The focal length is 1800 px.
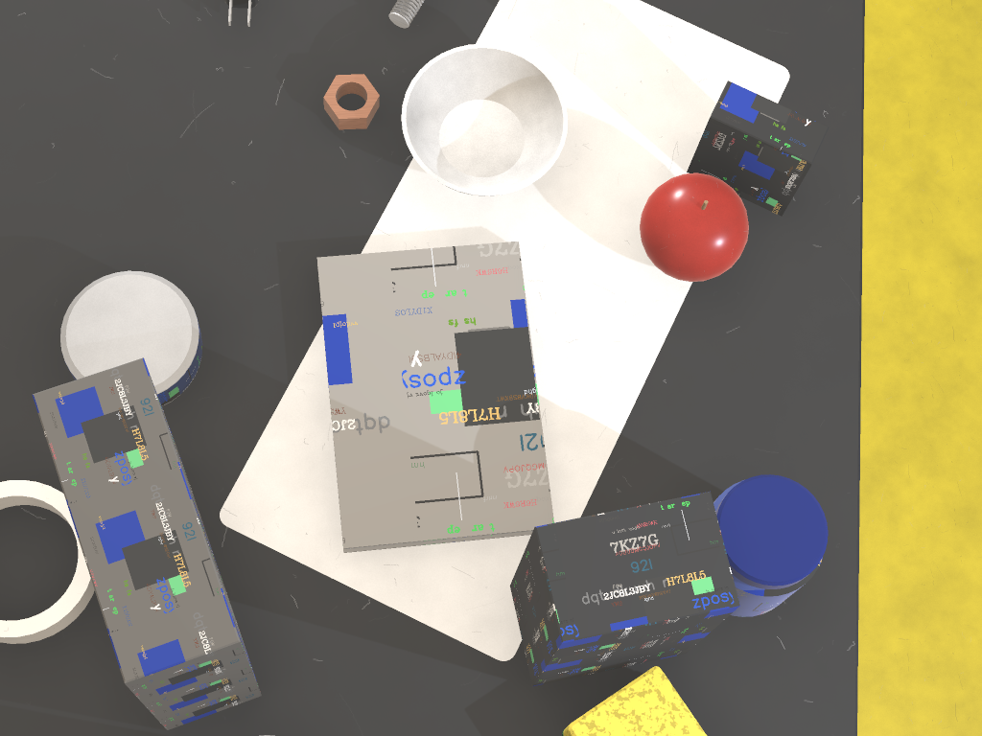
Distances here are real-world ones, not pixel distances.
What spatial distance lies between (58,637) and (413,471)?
237mm

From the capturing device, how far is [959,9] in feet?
7.42

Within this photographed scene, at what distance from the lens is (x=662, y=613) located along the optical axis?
94.6 cm

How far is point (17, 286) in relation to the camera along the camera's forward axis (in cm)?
115.3

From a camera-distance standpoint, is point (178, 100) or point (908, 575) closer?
point (178, 100)

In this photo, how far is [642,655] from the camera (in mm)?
1071

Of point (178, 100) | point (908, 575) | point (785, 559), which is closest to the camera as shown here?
point (785, 559)

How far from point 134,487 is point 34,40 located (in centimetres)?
42.8

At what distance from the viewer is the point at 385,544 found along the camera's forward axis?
111.5cm

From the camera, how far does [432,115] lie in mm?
1198

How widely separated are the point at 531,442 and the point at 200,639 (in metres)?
0.31

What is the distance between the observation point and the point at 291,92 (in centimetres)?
120.7

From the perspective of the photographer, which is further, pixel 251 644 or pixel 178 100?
pixel 178 100

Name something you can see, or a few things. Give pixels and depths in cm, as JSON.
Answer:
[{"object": "jar", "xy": [770, 540], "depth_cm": 103.8}, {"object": "box", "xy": [758, 148], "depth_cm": 113.5}]

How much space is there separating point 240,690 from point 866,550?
115.7cm

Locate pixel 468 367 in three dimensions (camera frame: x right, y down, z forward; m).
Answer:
(-0.014, 0.000, 1.142)

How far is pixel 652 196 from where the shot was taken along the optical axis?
1152 mm

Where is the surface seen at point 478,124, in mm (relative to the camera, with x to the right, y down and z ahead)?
(-9, -164, 1205)
